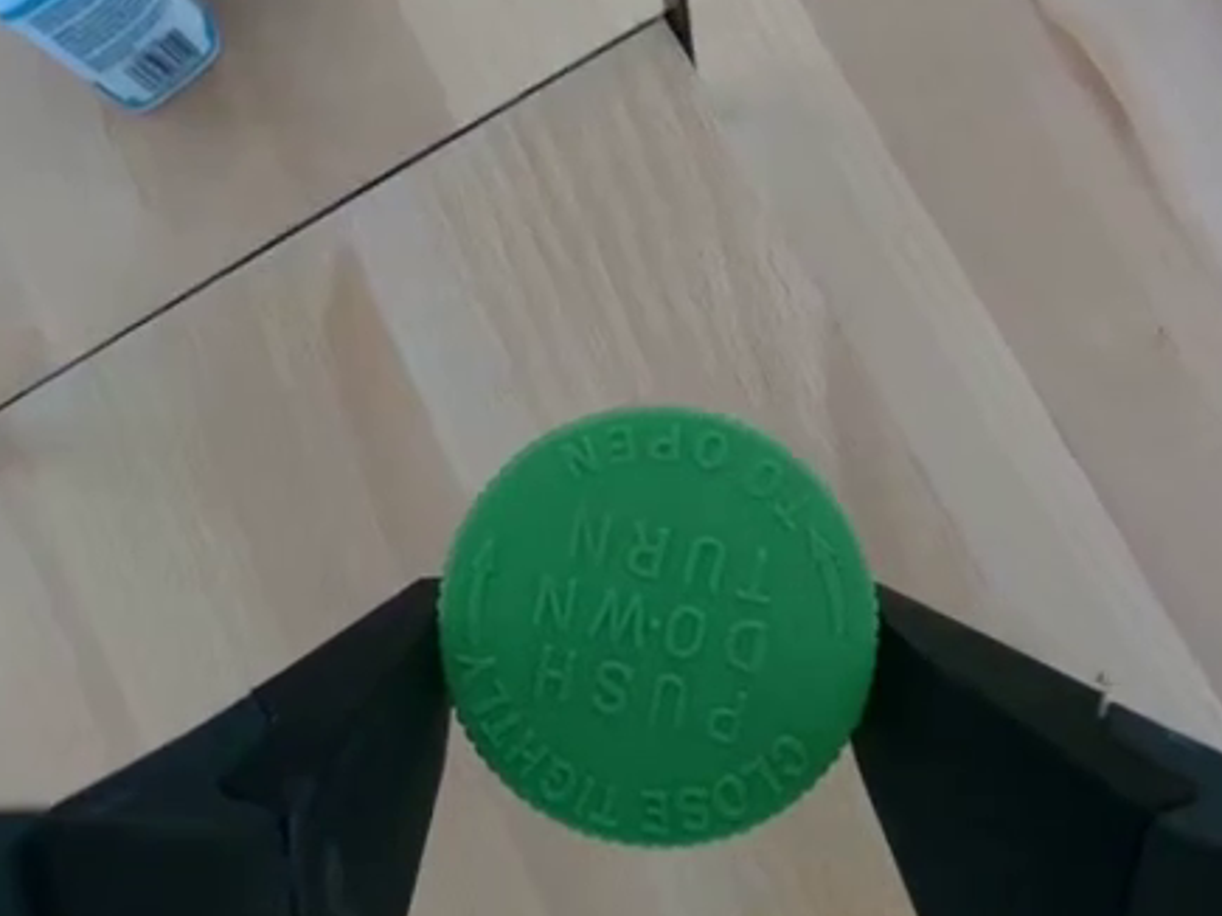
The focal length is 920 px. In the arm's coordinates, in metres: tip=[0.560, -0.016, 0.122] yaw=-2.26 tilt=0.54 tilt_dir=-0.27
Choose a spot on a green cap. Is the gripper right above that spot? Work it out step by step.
Green cap: pixel (658, 630)
Going straight down, the gripper lands at: (657, 622)
Error right in the image ≈ 0.004 m
Error up in the image ≈ 0.000 m
Image right, in the arm's axes = (cos(yaw), sin(yaw)) = (cos(-2.26), sin(-2.26)) = (-0.636, -0.772)
Image up, in the arm's axes = (-sin(yaw), cos(yaw)) = (0.772, -0.636)
Move = error right * image right + error up * image up = 0.004 * (-0.636, -0.772) + 0.000 * (0.772, -0.636) = (-0.003, -0.003) m
Goal = tip + move = (0.560, -0.016) + (-0.003, -0.003) = (0.557, -0.019) m
Distance to move = sqrt((-0.003)^2 + (-0.003)^2) = 0.004 m
Lined up (within 0.02 m)? 0.004 < 0.02, so yes
